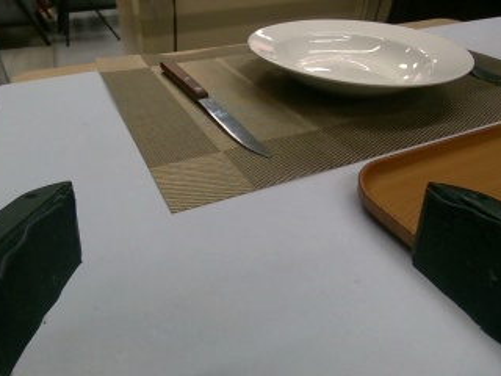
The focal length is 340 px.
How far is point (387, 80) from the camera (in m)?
0.346
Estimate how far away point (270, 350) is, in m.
0.139
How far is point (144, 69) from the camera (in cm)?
39.4
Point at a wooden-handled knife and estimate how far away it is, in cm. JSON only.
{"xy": [215, 108], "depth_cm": 31.0}
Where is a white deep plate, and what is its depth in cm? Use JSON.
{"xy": [359, 52], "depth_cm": 39.9}
